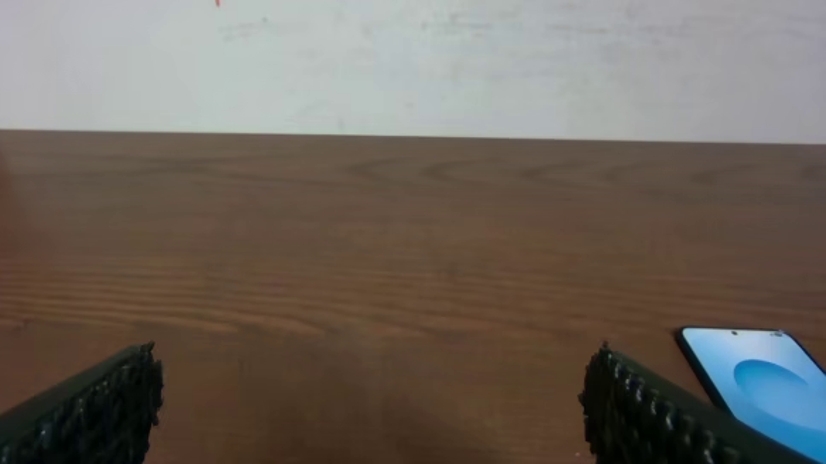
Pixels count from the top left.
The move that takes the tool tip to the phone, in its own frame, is 241 mm right, 147 mm down and 140 mm forward.
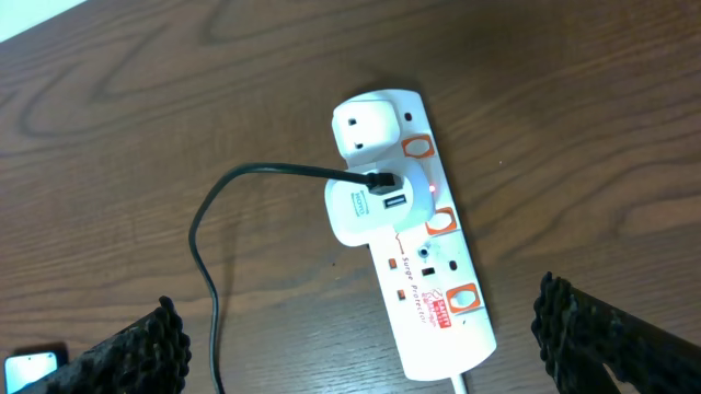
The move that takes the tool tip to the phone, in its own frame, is 321 mm left, 232 mm down and 176 mm forward.
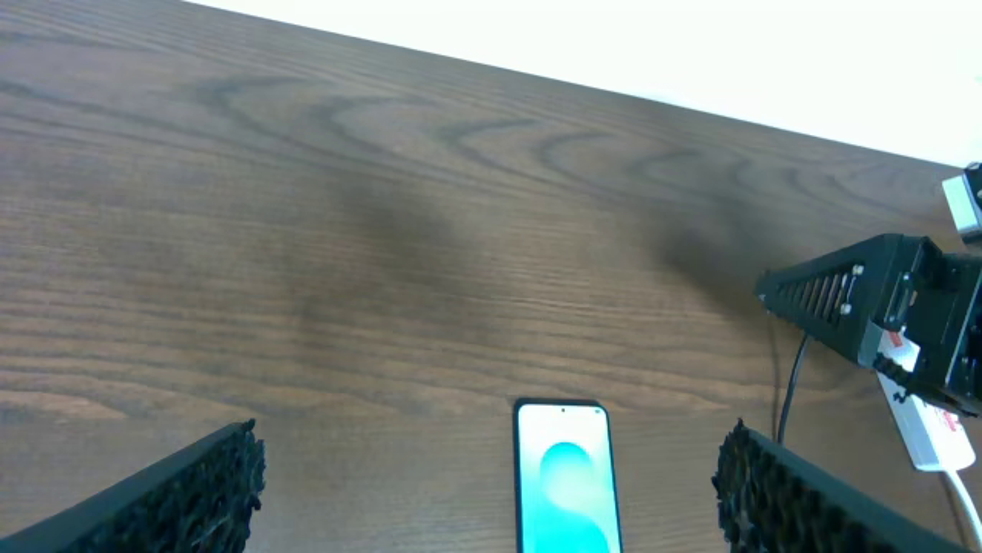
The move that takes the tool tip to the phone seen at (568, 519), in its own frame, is 51 mm right, 231 mm down and 165 mm forward.
